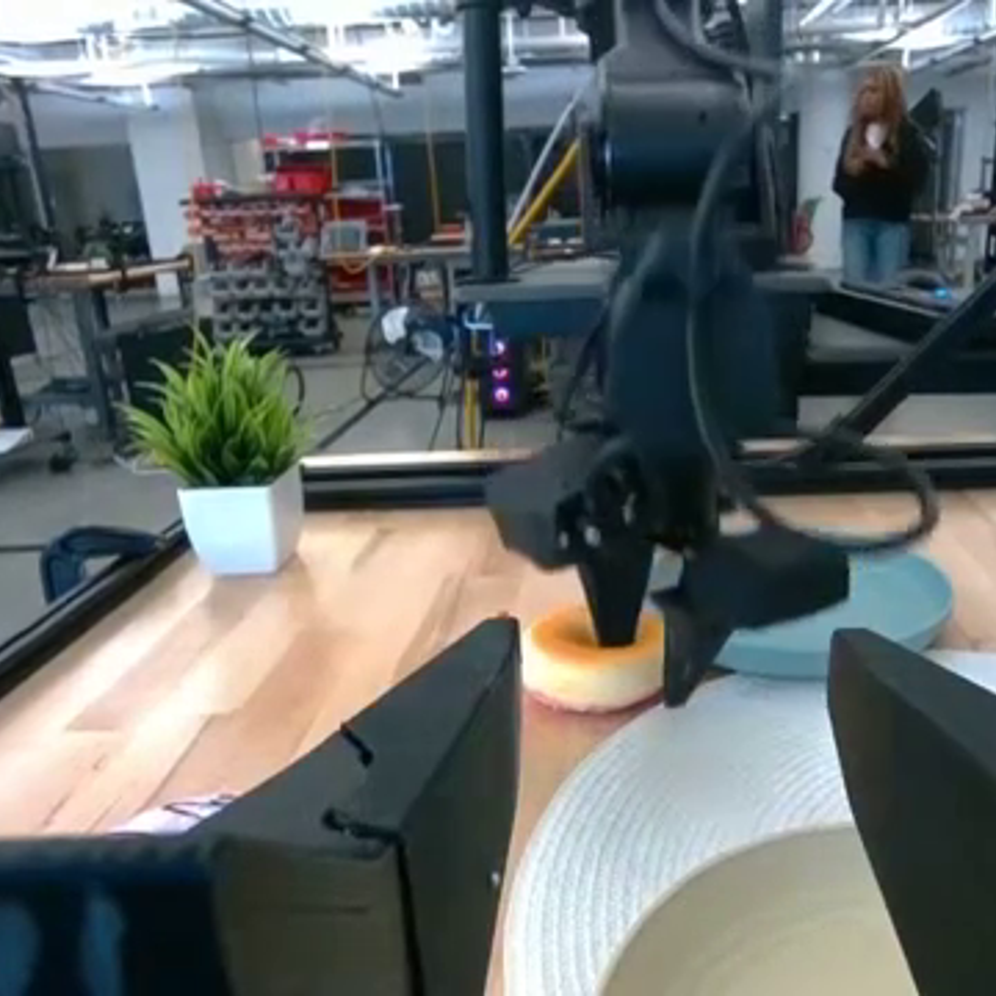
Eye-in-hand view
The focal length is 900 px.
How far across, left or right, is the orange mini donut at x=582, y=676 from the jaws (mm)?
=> Around 22 millimeters to the left.
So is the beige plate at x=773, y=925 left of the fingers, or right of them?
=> Right, as far as I can tell.
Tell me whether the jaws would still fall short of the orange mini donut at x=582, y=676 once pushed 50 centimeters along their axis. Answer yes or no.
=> No
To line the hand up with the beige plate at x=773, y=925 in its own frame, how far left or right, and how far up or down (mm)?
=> Go 43 millimeters to the right and 166 millimeters down.
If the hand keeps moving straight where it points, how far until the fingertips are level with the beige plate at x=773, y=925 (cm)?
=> Looks like 12.5 centimeters.
